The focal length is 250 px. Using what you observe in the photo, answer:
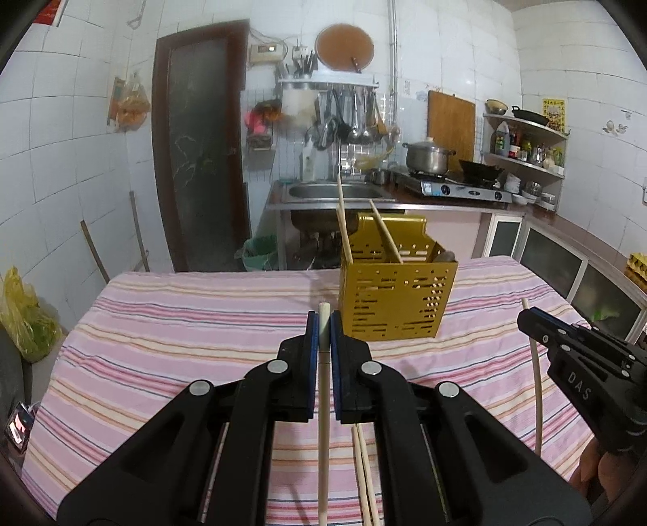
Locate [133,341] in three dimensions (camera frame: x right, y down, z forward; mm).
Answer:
(-300, 133, 294)

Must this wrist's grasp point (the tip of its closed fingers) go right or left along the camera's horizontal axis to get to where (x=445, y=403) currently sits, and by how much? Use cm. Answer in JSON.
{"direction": "right", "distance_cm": 3.4}

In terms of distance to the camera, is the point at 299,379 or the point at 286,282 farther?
the point at 286,282

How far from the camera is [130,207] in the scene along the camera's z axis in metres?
1.35

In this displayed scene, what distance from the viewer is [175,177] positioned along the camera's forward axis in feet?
4.58

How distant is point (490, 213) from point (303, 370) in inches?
58.25

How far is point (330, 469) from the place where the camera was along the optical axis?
0.588 ft

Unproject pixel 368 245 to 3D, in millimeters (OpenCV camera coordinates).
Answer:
(66, -18, 363)

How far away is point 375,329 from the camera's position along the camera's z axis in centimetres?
33.8

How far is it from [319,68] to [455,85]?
1001 millimetres

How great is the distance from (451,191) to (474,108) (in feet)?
3.10

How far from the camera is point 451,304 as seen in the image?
1.341 ft

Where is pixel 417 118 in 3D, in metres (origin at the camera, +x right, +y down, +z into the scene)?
(0.635, -0.936, 1.408)

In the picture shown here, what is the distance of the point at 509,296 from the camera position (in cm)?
41.7

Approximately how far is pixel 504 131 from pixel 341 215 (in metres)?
1.88

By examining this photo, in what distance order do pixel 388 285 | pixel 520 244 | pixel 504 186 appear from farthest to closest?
pixel 504 186 → pixel 520 244 → pixel 388 285

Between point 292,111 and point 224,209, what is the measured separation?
2.535 feet

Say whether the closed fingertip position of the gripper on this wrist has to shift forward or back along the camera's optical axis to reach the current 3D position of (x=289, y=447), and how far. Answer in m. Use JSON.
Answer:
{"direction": "forward", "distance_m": 0.071}

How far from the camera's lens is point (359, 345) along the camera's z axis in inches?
3.46

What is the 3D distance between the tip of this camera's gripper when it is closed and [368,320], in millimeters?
215

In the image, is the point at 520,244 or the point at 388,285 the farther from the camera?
the point at 520,244

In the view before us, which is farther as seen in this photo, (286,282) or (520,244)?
(520,244)

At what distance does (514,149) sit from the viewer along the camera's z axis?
1.34 m

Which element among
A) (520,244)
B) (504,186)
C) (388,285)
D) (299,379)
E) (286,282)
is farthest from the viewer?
(504,186)

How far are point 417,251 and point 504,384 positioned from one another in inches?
9.65

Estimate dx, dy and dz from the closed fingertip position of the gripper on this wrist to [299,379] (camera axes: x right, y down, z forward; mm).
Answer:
(-7, 3, -60)

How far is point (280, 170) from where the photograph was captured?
146.9cm
